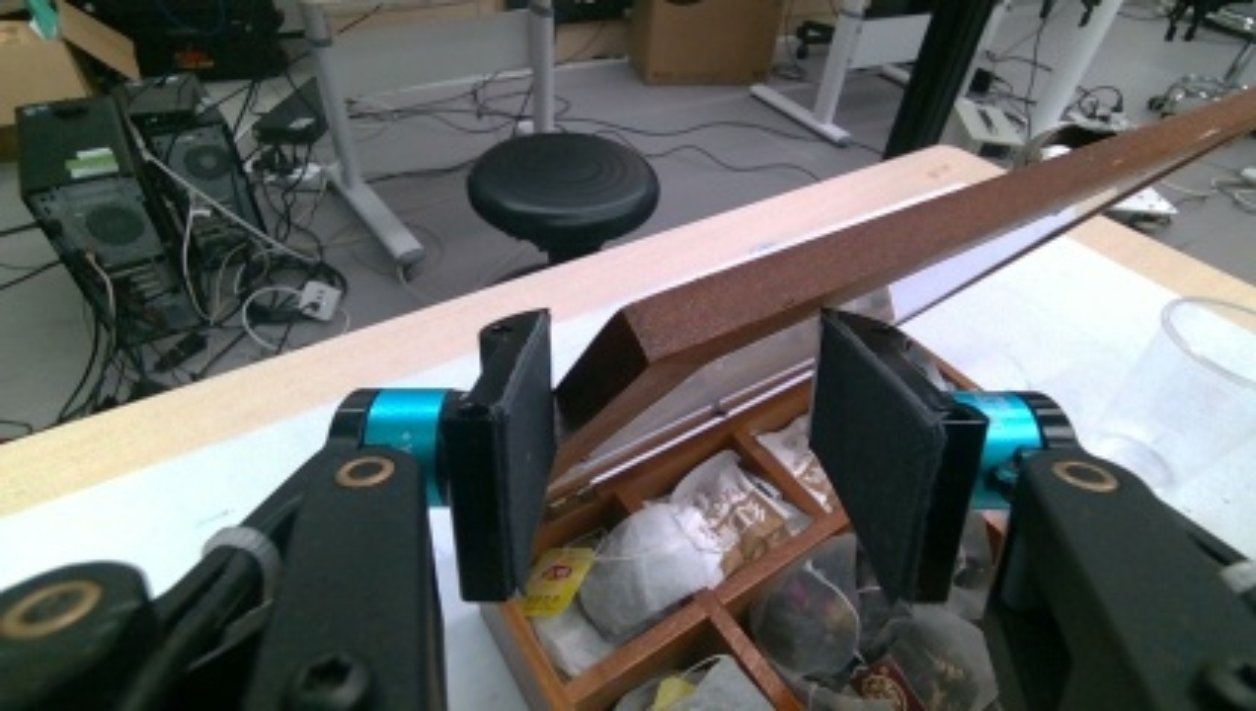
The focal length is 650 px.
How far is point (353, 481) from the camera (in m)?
0.068
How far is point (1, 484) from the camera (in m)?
0.321
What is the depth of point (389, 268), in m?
1.587
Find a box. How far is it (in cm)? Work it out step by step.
Position in the image: (700, 39)
Edge pixels: (629, 42), (774, 42)
Apparent size = 774 − 629 = 145 px
Physical size ≈ 59.2 cm
Distance = focal length × physical size ÷ apparent size = 650 × 59.2 ÷ 145 = 265.4 cm
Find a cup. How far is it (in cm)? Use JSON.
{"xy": [1180, 413], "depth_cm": 31.3}
